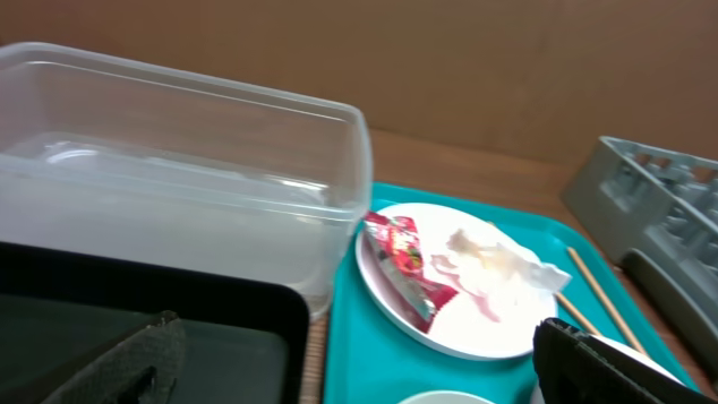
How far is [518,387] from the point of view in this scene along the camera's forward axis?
273 mm

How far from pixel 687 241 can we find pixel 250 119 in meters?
0.472

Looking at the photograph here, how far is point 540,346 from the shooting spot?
92mm

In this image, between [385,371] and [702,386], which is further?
[702,386]

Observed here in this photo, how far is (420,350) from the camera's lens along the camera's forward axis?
11.10 inches

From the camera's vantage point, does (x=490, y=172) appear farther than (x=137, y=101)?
Yes

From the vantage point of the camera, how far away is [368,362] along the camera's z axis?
0.263 m

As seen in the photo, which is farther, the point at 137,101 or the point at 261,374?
the point at 137,101

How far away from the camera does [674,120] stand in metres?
0.630

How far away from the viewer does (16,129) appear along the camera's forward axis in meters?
0.337

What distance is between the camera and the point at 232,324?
10.27 inches

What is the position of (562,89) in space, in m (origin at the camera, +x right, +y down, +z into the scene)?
(0.330, -0.182, 0.591)

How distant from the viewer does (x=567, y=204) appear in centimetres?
54.6

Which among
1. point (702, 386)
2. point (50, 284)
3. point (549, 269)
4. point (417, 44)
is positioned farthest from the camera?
point (417, 44)

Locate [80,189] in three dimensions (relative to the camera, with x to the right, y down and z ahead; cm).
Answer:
(-16.3, -0.7, 21.4)

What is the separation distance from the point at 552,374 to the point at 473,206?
1.229 feet

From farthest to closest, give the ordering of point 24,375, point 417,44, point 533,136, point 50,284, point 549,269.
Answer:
point 533,136 > point 417,44 > point 549,269 > point 50,284 > point 24,375

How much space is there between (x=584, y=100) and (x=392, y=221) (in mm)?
460

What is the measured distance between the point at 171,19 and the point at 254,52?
0.119 m

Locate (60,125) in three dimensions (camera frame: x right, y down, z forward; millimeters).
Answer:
(-305, -79, 374)

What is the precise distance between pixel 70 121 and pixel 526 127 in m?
0.634

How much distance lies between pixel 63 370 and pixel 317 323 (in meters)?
0.231

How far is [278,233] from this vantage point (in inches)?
9.37
